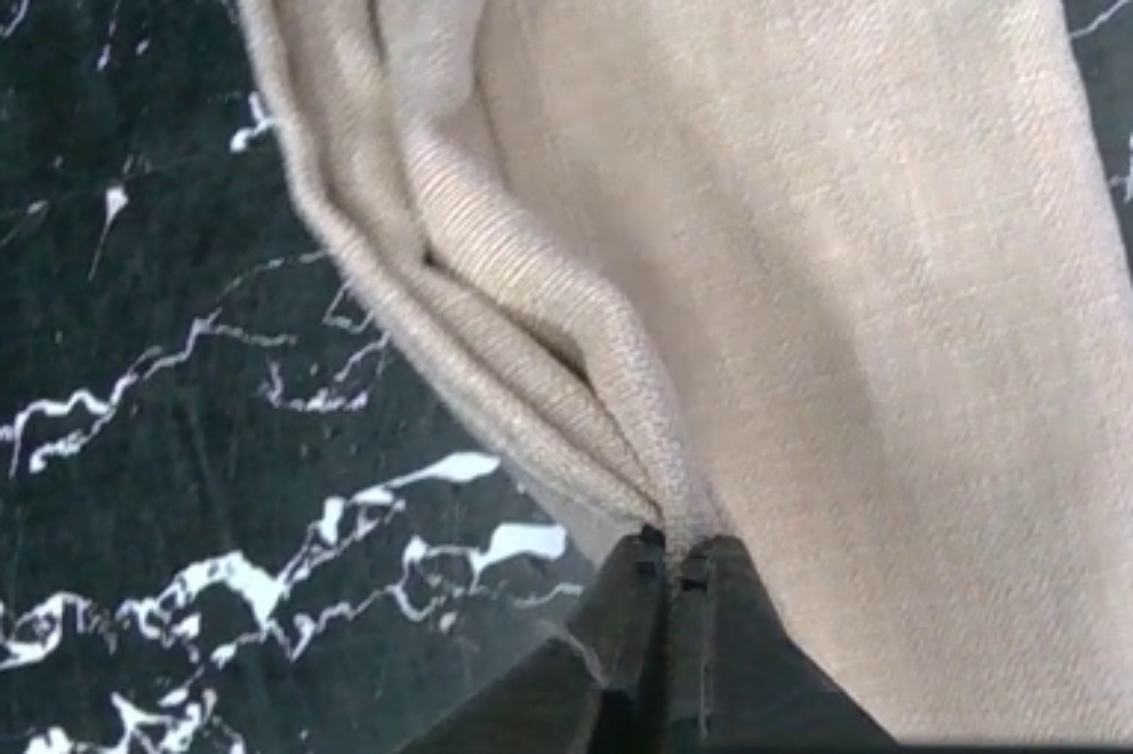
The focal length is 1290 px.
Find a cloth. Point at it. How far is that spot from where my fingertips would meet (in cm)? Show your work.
Where the fingertips would meet: at (673, 564), depth: about 14.9 cm
Cloth: at (664, 72), depth: about 19.1 cm
Ahead = object depth - fingertip depth = 19.1 - 14.9 = 4.2 cm
Right of the fingertips: about -0.4 cm
Down from the fingertips: about -6.8 cm
Straight-line distance = sqrt(ahead^2 + right^2 + down^2) = sqrt(4.2^2 + (-0.4)^2 + (-6.8)^2) = 8.0 cm
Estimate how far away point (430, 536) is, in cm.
21.8
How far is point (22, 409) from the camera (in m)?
0.240
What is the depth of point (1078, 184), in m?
0.177
